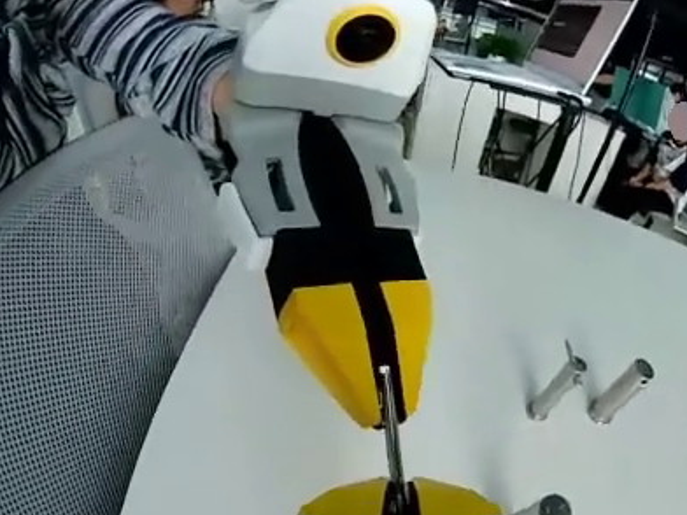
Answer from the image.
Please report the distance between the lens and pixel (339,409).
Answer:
~23 cm.
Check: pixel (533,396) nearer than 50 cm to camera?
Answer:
Yes.
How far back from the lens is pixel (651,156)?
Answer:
~171 cm.
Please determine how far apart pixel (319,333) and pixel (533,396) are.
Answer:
~22 cm.
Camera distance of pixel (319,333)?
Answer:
~10 cm.
